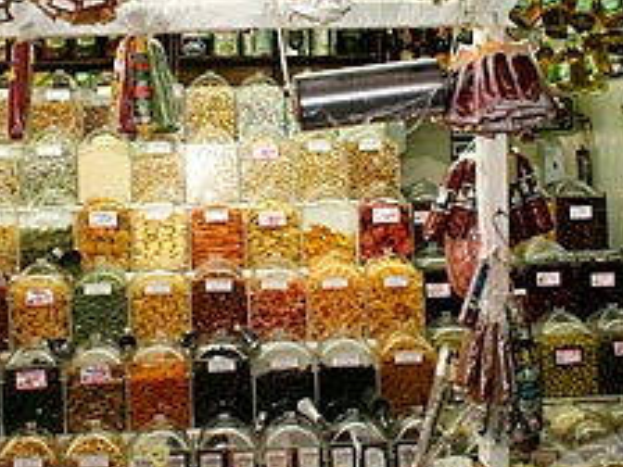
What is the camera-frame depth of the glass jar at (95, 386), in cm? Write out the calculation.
Edges: (95, 341), (95, 426)
Physical size parallel to the image plane ≈ 24.8 cm
Apparent size = 426 − 341 = 85 px
Focal length ≈ 1330 px
Depth = focal length × physical size / apparent size = 1330 × 24.8 / 85 = 388.0 cm
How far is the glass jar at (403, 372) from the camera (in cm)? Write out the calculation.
Edges: (402, 331), (402, 413)
Physical size parallel to the image plane ≈ 24.6 cm
Apparent size = 413 − 331 = 82 px
Depth = focal length × physical size / apparent size = 1330 × 24.6 / 82 = 399.0 cm
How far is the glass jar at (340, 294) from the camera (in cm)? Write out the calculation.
Edges: (335, 257), (335, 338)
Physical size parallel to the image plane ≈ 25.3 cm
Apparent size = 338 − 257 = 81 px
Depth = focal length × physical size / apparent size = 1330 × 25.3 / 81 = 415.4 cm
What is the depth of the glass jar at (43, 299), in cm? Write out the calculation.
Edges: (39, 261), (39, 344)
Physical size parallel to the image plane ≈ 25.4 cm
Apparent size = 344 − 261 = 83 px
Depth = focal length × physical size / apparent size = 1330 × 25.4 / 83 = 407.0 cm
